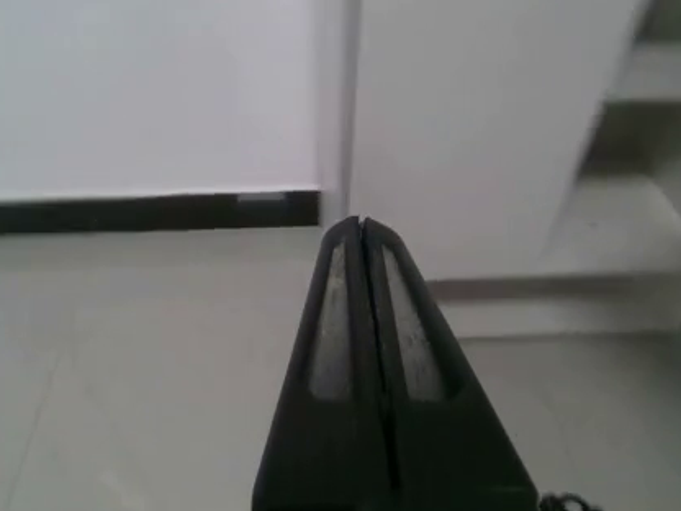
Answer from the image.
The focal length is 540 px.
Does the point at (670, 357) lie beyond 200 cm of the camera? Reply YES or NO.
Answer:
NO
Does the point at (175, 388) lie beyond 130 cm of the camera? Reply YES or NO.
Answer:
NO
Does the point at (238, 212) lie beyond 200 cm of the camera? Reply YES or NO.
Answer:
NO
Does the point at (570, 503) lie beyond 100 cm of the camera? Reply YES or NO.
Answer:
NO
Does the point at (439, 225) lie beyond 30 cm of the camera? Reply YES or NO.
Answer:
YES
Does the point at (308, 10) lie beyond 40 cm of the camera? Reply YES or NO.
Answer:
YES
